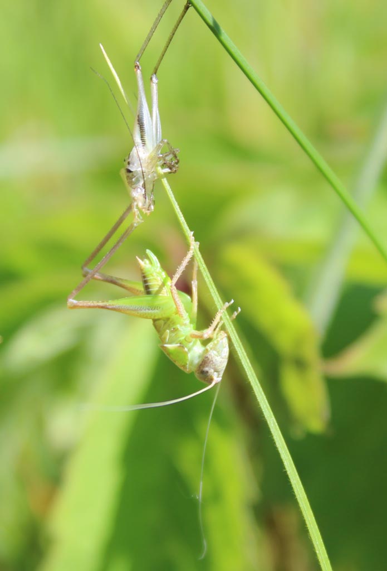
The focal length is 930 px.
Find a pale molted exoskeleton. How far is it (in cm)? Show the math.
Location: (140, 157)
Opposite edges: (72, 299), (167, 1)
Apparent size = sqrt((167 - 72)^2 + (299 - 1)^2) = 313 px
Physical size: about 2.6 cm
Depth = focal length * physical size / apparent size = 930 * 2.6 / 313 = 7.7 cm
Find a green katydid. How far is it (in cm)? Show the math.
Location: (171, 320)
Opposite edges: (104, 274), (221, 378)
Apparent size = sqrt((221 - 104)^2 + (378 - 274)^2) = 157 px
Physical size: about 1.4 cm
Depth = focal length * physical size / apparent size = 930 * 1.4 / 157 = 8.3 cm
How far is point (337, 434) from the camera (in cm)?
11.1
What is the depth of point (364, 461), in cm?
11.0
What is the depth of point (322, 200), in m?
0.123
